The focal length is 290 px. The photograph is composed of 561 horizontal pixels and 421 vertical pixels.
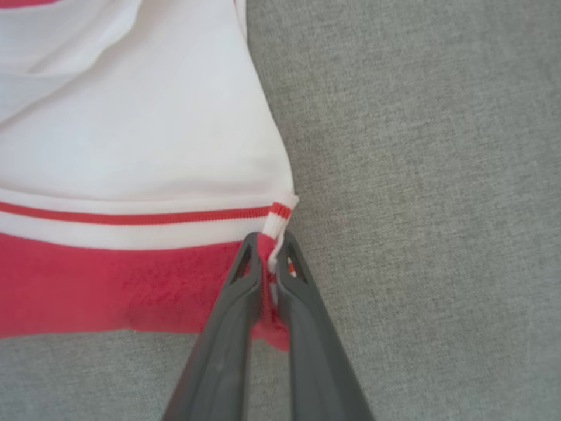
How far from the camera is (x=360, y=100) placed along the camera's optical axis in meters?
0.11

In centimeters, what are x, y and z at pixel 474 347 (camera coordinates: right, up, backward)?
(7.7, -5.4, -10.7)

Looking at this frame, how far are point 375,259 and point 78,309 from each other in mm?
118

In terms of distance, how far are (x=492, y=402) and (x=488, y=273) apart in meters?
0.05

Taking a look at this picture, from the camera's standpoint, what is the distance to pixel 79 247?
0.359 feet

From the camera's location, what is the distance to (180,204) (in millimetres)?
110

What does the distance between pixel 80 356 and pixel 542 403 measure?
0.19 m

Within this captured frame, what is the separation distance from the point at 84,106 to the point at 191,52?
4.6cm

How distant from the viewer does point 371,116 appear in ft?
0.36

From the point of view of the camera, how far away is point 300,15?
0.11 m

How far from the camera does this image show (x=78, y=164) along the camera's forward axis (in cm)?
10.9

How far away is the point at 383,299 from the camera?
0.354 feet

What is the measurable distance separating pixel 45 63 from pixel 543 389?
0.24 m

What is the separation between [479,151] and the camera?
4.28 inches

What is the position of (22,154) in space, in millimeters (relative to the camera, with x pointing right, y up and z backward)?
(-101, 22, -109)

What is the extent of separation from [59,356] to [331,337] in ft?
0.39

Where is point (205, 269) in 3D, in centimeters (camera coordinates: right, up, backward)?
(-2.9, -2.3, -10.8)

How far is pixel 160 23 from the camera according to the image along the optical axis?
0.11m
